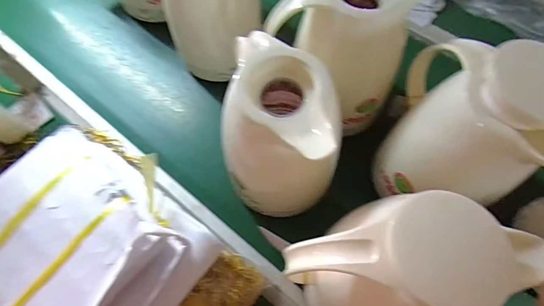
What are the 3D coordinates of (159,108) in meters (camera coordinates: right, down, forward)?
(-0.203, -0.081, 0.604)

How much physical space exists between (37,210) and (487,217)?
1.534 ft

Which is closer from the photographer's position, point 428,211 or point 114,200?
point 428,211

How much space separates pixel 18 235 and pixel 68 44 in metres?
0.45

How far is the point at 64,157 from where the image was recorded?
47.0cm

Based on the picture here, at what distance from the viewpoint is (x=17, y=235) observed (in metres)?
0.39

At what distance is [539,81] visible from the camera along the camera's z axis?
294mm

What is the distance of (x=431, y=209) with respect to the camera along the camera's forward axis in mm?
254

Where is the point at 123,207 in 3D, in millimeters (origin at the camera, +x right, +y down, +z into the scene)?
(-172, 63, 386)

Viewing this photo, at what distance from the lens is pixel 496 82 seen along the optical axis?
0.993 ft

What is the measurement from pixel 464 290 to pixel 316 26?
313mm

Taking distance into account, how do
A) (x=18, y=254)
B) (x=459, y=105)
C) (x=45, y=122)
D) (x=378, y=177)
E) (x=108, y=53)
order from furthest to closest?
(x=108, y=53), (x=45, y=122), (x=378, y=177), (x=18, y=254), (x=459, y=105)

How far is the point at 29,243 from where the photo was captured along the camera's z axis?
38.7 cm

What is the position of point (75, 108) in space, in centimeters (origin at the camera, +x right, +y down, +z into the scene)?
(-35.5, -8.0, 60.2)

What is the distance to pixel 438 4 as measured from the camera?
26.44 inches

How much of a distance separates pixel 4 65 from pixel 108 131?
18.7 cm

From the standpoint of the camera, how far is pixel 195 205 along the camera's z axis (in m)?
0.51

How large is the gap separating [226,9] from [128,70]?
0.27m

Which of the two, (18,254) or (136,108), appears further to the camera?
(136,108)

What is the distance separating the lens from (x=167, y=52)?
0.65 metres

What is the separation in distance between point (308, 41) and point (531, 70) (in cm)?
23.9

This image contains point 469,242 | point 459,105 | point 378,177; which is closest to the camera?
point 469,242

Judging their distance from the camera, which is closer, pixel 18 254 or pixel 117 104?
pixel 18 254
